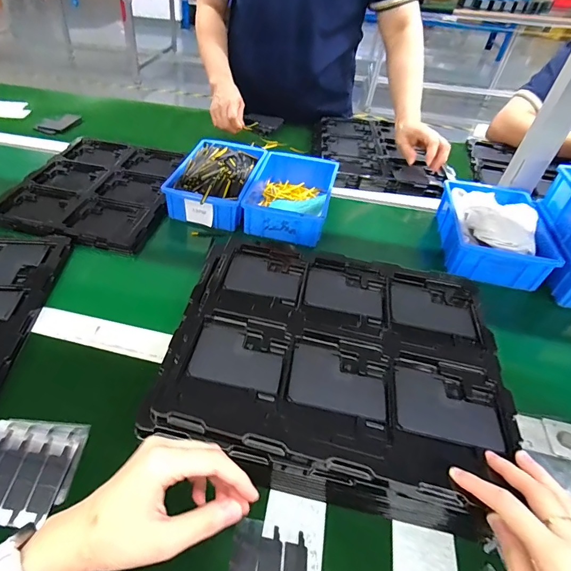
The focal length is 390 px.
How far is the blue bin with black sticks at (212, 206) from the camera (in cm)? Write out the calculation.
Edge pixels: (225, 141), (193, 224)
Real span ≈ 16.3 cm
Span in the image = √((225 − 193)² + (224 − 141)²) = 89 px
Depth = focal length × real span / span in the image = 390 × 16.3 / 89 = 71.4 cm
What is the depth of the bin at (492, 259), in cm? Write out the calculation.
Edge pixels: (441, 248), (558, 248)
Real span ≈ 19.0 cm
Span in the image = 558 − 441 = 117 px
Depth = focal length × real span / span in the image = 390 × 19.0 / 117 = 63.3 cm
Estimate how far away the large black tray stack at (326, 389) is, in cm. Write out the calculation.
Edge pixels: (163, 357), (520, 447)
Real span ≈ 41.6 cm
Span in the image = √((520 − 163)² + (447 − 357)²) = 368 px
Depth = focal length × real span / span in the image = 390 × 41.6 / 368 = 44.1 cm
